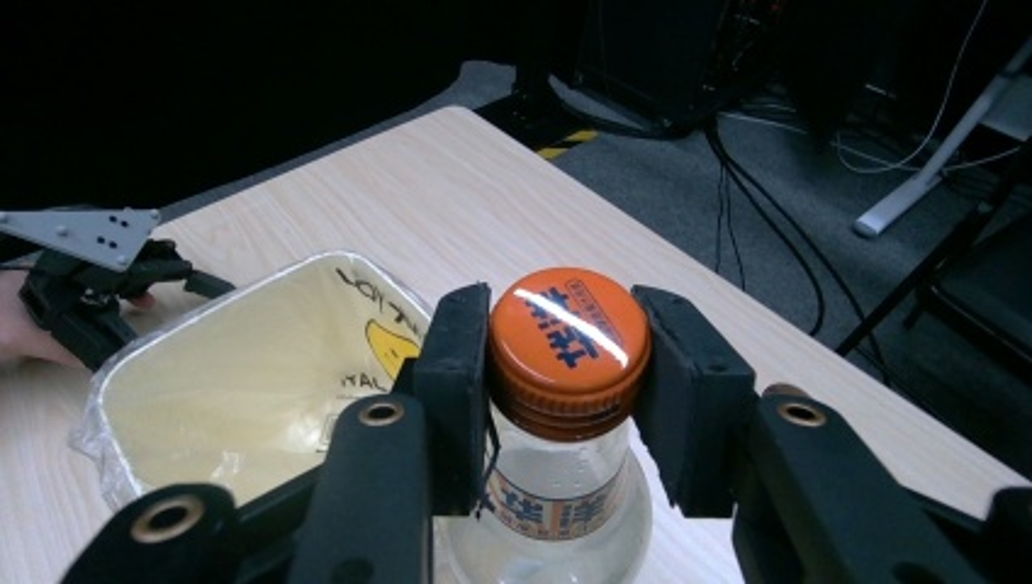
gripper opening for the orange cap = 25 mm
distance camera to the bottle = 85 mm
